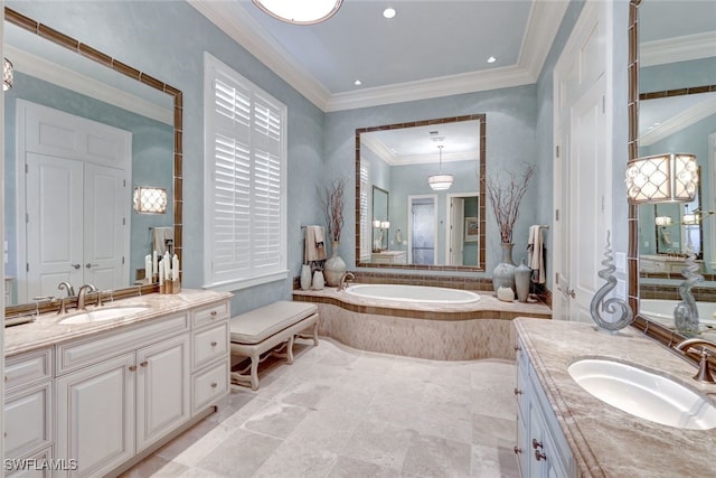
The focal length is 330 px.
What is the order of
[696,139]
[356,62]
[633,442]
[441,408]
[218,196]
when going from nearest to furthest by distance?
[633,442] → [696,139] → [441,408] → [218,196] → [356,62]

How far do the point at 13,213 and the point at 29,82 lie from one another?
0.69 m

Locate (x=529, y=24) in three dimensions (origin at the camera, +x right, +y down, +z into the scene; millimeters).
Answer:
(1542, -1928, 2947)

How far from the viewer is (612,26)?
176cm

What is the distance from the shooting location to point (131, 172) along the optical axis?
2.18 m

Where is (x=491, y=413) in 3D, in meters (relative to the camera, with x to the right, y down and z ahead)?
(0.96, 1.25, 2.35)

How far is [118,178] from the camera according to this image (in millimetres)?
2109

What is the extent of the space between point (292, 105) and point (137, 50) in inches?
75.5

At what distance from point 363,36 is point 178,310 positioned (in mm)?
2881

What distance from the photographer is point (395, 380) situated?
288cm

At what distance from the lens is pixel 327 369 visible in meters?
3.07

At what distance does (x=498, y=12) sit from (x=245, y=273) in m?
3.29

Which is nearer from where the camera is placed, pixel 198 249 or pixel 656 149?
pixel 656 149

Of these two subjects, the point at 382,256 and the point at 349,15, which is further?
the point at 382,256

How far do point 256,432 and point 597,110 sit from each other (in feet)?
9.62

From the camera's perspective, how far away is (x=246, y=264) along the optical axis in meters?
3.26

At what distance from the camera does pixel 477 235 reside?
13.3ft

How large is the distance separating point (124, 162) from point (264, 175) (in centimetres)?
148

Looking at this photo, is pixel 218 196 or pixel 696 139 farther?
pixel 218 196

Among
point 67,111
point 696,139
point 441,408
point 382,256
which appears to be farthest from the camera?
point 382,256

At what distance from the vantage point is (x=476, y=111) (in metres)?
4.02

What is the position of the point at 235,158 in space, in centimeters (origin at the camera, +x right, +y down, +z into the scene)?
(-115, -76, 309)

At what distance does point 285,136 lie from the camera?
3836 millimetres
